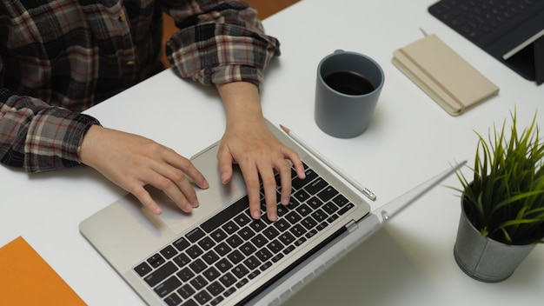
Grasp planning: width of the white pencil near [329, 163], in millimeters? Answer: roughly 6 millimeters
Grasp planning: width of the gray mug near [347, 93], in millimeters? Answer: roughly 82 millimeters
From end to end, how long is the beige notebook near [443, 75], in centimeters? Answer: roughly 13.9 centimeters
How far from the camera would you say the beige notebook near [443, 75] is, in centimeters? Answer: roughly 125.6 centimeters
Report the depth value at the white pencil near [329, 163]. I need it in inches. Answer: roughly 45.4 inches
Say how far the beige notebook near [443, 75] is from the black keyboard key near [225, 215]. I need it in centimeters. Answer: roughly 39.1 centimeters
